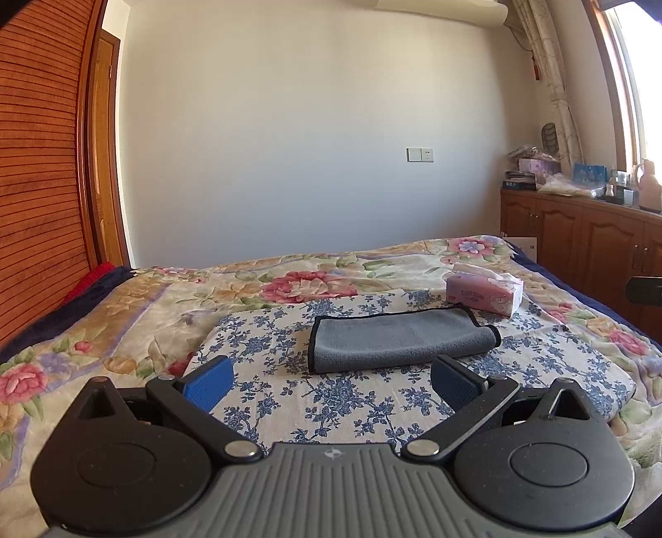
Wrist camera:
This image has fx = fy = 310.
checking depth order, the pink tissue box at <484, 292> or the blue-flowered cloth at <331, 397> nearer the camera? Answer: blue-flowered cloth
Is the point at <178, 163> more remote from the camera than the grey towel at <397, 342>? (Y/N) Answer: Y
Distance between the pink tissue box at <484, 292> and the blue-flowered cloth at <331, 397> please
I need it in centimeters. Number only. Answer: 38.6
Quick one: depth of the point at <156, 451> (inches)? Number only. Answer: 2.1
